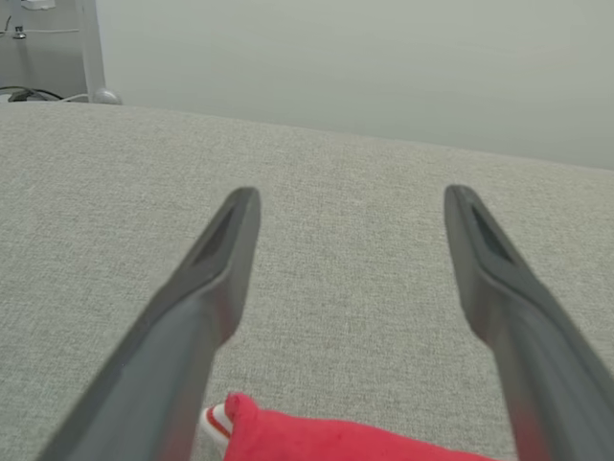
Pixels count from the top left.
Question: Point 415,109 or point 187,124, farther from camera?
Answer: point 415,109

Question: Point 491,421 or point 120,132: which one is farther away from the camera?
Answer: point 120,132

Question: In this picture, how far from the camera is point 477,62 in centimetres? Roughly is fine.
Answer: 61

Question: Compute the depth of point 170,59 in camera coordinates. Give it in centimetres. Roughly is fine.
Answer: 66

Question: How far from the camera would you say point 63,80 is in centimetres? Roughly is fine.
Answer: 126

